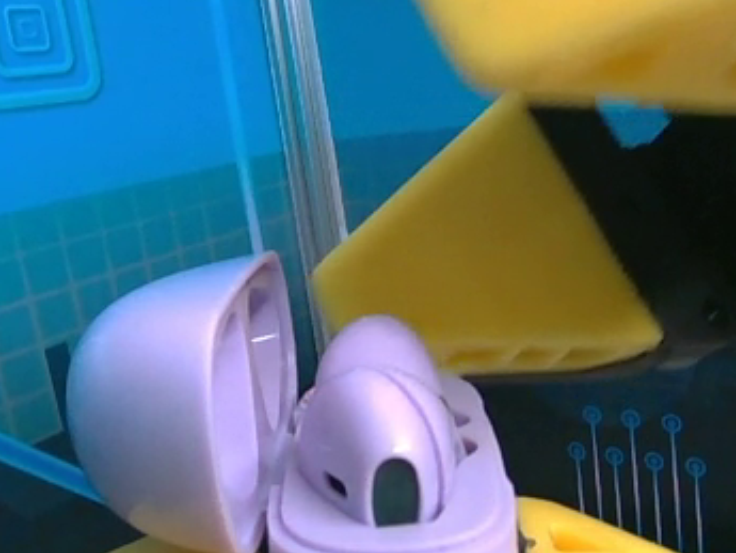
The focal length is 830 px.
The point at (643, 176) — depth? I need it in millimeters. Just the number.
162
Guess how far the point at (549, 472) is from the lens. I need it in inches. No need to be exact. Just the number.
32
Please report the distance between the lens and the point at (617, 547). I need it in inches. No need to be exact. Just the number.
3
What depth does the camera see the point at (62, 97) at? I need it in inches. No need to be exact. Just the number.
26
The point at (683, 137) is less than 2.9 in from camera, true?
no
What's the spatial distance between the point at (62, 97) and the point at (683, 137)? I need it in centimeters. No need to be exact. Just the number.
59
